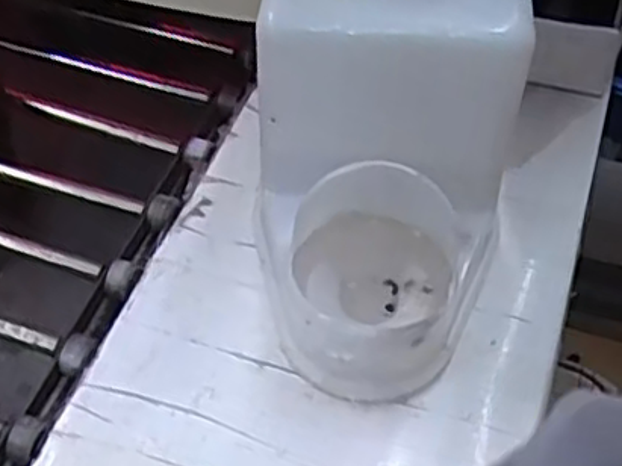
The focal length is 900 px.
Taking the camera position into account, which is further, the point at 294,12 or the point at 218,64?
the point at 218,64

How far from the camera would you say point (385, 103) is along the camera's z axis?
1.481 ft

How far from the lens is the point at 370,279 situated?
491 mm

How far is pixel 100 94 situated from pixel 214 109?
99mm

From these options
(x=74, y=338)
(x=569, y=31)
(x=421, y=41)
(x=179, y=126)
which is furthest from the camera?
(x=179, y=126)

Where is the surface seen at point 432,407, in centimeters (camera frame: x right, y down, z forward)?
(6.3, 9.1, 46.8)

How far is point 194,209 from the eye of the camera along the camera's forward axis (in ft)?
1.81

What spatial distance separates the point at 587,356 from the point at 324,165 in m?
0.73

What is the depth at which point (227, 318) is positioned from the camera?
0.50 m

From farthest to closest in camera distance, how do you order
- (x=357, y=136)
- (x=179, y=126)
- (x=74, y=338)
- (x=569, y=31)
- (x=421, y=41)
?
1. (x=179, y=126)
2. (x=569, y=31)
3. (x=74, y=338)
4. (x=357, y=136)
5. (x=421, y=41)

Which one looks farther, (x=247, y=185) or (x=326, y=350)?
(x=247, y=185)

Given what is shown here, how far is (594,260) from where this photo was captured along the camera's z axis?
1484 millimetres

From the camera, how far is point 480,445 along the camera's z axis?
0.45m

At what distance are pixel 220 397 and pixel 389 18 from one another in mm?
211

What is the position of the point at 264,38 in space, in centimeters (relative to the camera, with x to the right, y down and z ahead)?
(-2.3, -9.3, 43.0)

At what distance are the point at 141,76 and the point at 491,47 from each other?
34.4 centimetres

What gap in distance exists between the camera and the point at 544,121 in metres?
0.60

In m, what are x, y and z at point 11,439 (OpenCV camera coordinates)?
(-0.164, 0.113, 0.485)

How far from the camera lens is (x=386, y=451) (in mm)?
451

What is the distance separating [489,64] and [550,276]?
14.5 centimetres

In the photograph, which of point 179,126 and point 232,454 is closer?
point 232,454

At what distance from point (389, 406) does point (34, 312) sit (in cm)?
40.2

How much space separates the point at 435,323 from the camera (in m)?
0.44
